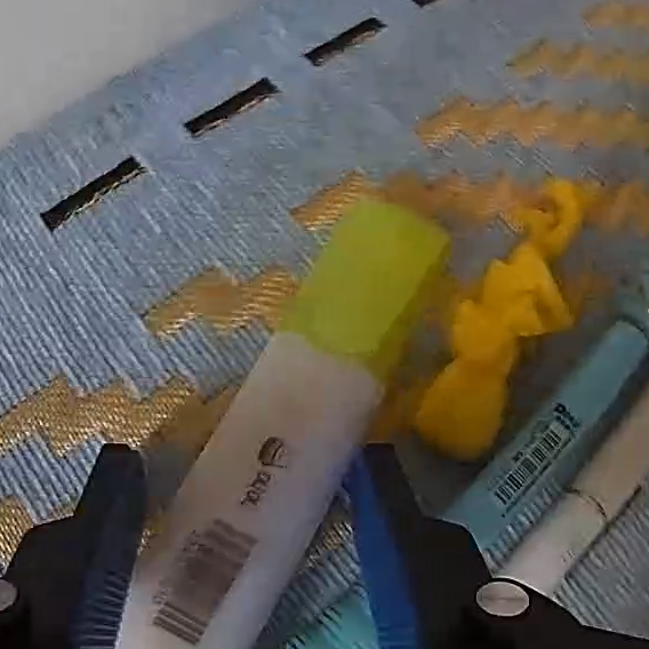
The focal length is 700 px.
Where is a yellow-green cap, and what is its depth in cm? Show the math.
Pixel: (361, 297)
Edge pixels: (319, 256), (421, 309)
Size in pixels = sqrt((421 - 319)^2 + (309 - 256)^2) = 115 px
Physical size: about 2.2 cm
Depth = focal length * physical size / size in pixels = 700 * 2.2 / 115 = 13.4 cm
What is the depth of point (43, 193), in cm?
15.7
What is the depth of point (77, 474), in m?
0.128
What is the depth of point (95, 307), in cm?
14.4
